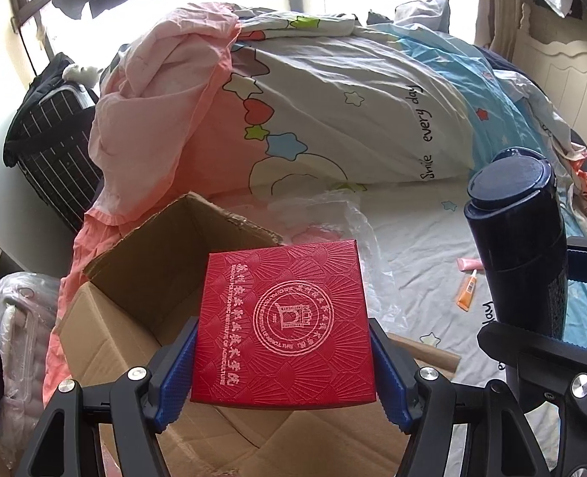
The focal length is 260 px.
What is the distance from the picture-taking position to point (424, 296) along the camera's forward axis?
35.1 centimetres

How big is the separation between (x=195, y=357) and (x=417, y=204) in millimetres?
477

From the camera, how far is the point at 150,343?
27.5cm

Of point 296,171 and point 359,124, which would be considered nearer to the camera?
point 359,124

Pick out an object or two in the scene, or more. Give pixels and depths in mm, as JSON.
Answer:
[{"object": "orange tube", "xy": [466, 292], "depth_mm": 339}, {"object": "red box", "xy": [284, 324], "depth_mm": 94}, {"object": "bunched quilt", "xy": [357, 102], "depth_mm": 383}, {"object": "pink tube", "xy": [470, 264], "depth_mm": 368}, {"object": "open cardboard box", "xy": [156, 286], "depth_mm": 321}]

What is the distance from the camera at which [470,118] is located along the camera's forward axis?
39.7cm

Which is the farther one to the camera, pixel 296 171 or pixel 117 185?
pixel 296 171

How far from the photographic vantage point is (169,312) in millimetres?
349

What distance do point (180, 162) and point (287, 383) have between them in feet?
1.289

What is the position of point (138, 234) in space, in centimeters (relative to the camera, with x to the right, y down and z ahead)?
(-17.6, -0.7, 26.2)

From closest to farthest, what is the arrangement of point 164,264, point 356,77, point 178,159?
1. point 164,264
2. point 178,159
3. point 356,77

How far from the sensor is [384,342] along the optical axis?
90 mm

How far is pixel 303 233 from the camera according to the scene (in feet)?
1.397

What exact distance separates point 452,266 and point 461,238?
0.072 metres

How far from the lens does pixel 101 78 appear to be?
1.250 ft

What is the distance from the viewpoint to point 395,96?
0.388 meters

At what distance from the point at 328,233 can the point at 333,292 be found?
0.324 meters

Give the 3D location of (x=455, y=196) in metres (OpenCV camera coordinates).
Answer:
(0.341, -0.092, 0.472)
